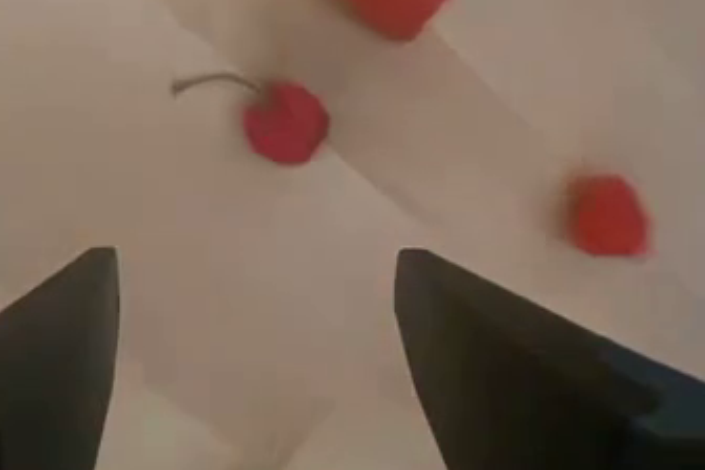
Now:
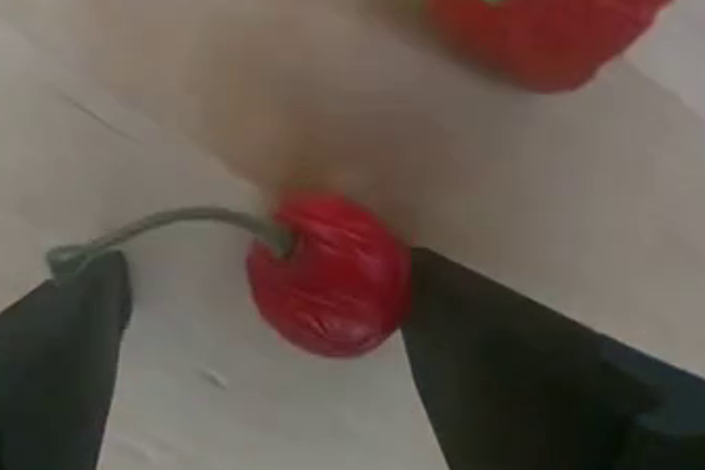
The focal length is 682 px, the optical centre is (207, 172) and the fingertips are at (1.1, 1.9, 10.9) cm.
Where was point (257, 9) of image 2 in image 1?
out of view
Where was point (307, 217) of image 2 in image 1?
[277, 86]
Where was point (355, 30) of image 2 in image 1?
out of view
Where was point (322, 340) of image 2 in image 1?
[278, 153]
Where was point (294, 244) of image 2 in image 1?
[268, 99]
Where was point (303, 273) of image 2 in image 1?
[272, 115]
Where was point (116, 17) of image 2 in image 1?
out of view
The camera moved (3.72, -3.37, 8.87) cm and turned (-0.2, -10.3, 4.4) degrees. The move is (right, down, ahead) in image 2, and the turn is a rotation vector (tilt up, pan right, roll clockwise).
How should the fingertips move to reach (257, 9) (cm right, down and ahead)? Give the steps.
Same point in image 1: out of view, so can't triangulate
Depth by eye ≈ 10.1 cm
Right of the camera = (x - centre x) * depth / focal length = (257 - 207) * 10.1 / 682 = 0.7 cm
Down from the camera = (y - centre y) * depth / focal length = (9 - 172) * 10.1 / 682 = -2.4 cm
Offset = (right, down, depth) - fingertips = (0.7, -2.4, 10.1) - (1.1, 1.9, 10.9) = (-0.4, -4.3, -0.8) cm
Is that point where the fingertips would close? no
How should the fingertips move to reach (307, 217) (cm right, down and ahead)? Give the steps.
Same point in image 1: (277, 86)
Lens distortion: small
With the camera's turn undone = (277, 86) rotated by (0.2, 10.3, -4.4) degrees = (397, 70)
Shift in y = 70 - 217 = -147 px
Pixels from centre = 70 - 172 = -102 px
Depth = (focal length * move down - pixels from centre * move ahead) / shift = (682 * (-3.37) - (-102) * 8.87) / (-147) = (-2298.34 - (-904.74)) / (-147) = -1393.6 / (-147) = 9.5 cm
Right of the camera = (x - centre x) * depth / focal length = (307 - 207) * 9.5 / 682 = 1.4 cm
Down from the camera = (y - centre y) * depth / focal length = (217 - 172) * 9.5 / 682 = 0.6 cm
Offset = (right, down, depth) - fingertips = (1.4, 0.6, 9.5) - (1.1, 1.9, 10.9) = (0.3, -1.3, -1.4) cm
Is that point where the fingertips would close? maybe
